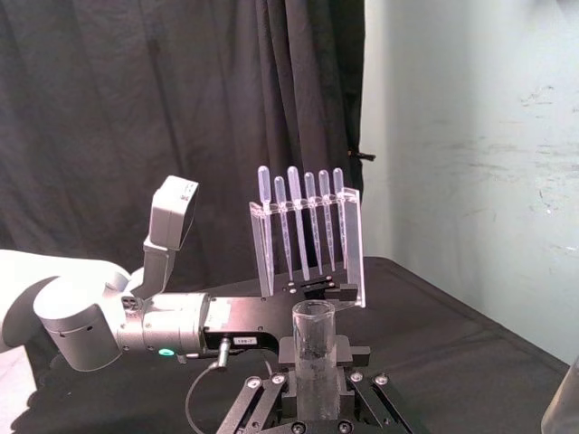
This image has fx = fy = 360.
Q1. How far away from the viewer does the tube at (x=315, y=350) sit?
A1. 5.6 inches.

Q2. what is distance of the spot at (x=231, y=231) to the camera
A2. 49.3 inches.

Q3. Who's closer to the camera, the spot at (x=260, y=117) or the spot at (x=283, y=315)?
A3. The spot at (x=283, y=315).

